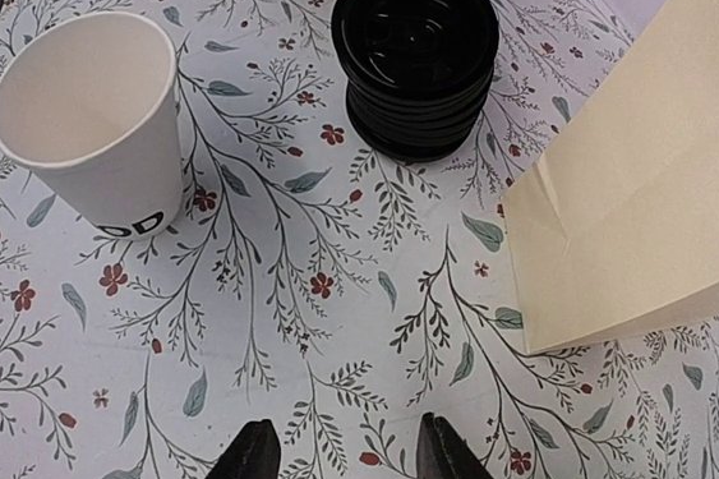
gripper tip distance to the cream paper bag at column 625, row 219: 15.9 centimeters
